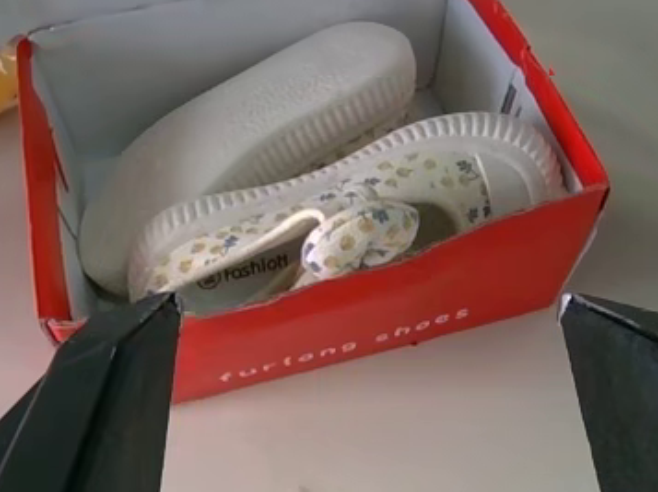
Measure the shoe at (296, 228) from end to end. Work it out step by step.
Real size ≈ 15.2 cm
Edges: (130, 286), (548, 142)
Size in the image = √((548 − 130)² + (286 − 142)²) = 442 px
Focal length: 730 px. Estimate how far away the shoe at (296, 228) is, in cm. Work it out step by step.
Distance = focal length × real size / size in the image = 730 × 15.2 / 442 = 25.1 cm
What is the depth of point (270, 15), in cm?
29.3
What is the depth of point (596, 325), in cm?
9.1
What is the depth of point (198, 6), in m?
0.28
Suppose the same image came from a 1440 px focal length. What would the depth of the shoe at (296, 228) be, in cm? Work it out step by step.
Distance = focal length × real size / size in the image = 1440 × 15.2 / 442 = 49.5 cm
